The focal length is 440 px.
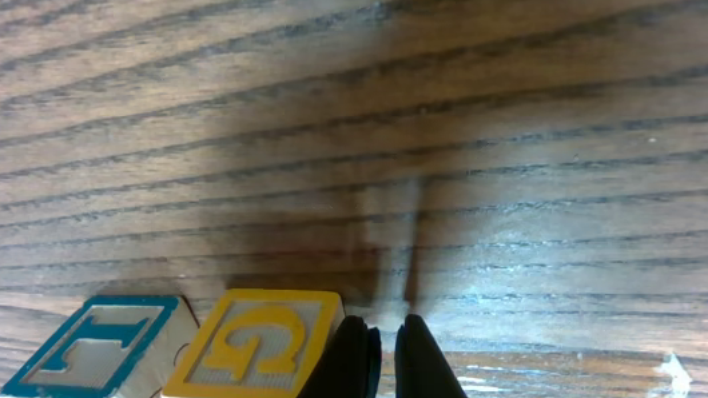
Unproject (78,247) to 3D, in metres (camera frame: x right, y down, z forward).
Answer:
(-0.070, 0.012, 0.112)

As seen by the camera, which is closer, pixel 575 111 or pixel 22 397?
pixel 575 111

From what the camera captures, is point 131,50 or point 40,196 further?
point 40,196

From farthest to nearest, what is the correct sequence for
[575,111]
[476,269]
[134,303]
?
[134,303]
[476,269]
[575,111]

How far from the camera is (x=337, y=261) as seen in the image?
0.098m

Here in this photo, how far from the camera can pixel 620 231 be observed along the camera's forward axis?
0.263 feet

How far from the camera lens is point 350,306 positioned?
105mm

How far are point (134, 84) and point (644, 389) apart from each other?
131 mm

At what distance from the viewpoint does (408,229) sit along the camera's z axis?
89 millimetres

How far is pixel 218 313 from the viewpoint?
102 mm

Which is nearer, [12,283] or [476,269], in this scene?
[476,269]

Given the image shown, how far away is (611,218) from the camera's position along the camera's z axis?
3.11 inches

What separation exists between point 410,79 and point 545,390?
85mm

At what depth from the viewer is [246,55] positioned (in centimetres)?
7.7

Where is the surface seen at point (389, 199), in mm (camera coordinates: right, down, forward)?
(7, 0, 87)

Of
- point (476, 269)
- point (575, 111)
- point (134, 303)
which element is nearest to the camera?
point (575, 111)

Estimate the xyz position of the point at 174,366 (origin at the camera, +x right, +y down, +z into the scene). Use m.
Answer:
(-0.044, 0.041, 0.108)

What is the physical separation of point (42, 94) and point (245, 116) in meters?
0.044

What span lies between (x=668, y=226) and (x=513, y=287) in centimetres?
3.1

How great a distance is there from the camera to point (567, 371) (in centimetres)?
10.2

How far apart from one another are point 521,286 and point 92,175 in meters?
0.097

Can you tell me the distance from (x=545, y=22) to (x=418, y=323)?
59 millimetres

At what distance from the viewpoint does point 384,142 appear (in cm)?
8.0
